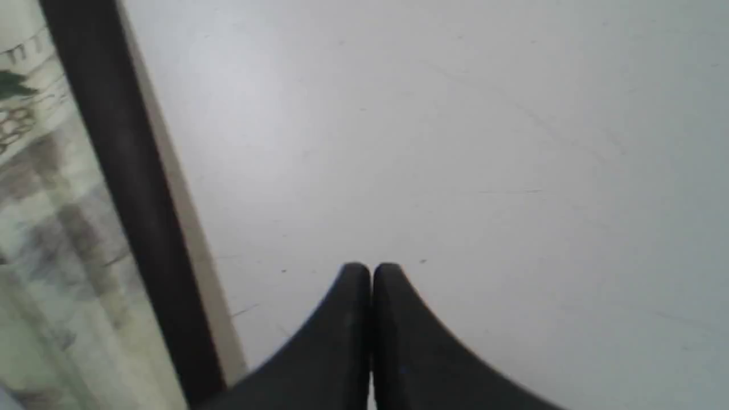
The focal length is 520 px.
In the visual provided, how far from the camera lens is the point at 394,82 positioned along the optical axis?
19.5cm

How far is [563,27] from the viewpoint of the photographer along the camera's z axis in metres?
0.20

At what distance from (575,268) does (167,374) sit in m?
0.14

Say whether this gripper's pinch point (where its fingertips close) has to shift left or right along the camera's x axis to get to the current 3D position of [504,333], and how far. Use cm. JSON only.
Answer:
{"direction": "right", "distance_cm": 4.6}

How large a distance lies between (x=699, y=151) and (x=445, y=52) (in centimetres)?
9.8

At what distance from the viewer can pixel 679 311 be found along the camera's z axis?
0.18 m

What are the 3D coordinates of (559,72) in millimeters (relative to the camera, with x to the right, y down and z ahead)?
(71, -40, 193)

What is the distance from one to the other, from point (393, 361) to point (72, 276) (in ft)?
0.48

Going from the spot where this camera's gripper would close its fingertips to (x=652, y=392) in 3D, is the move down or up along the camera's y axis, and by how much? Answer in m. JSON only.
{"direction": "down", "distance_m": 0.042}

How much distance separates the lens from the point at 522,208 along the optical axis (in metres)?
0.18

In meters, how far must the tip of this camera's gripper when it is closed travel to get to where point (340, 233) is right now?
0.07

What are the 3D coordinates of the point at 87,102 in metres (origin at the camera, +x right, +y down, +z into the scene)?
(-0.104, -0.028, 0.191)

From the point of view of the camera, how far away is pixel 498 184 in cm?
18.7

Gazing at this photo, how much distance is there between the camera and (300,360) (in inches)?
2.92

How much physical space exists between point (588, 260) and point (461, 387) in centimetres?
13.2

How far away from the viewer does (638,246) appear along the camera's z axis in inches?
7.14

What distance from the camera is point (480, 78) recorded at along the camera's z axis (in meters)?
0.19

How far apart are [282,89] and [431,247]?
0.269ft

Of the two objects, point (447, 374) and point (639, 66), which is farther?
point (639, 66)

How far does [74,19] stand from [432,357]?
0.20 m

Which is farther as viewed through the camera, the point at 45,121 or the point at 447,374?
the point at 45,121

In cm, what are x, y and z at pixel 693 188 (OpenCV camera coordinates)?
(11.5, 0.3, 18.4)

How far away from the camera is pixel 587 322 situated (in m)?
0.18

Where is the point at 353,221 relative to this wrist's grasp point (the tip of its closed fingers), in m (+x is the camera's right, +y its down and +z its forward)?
(-0.006, -0.014, 0.067)
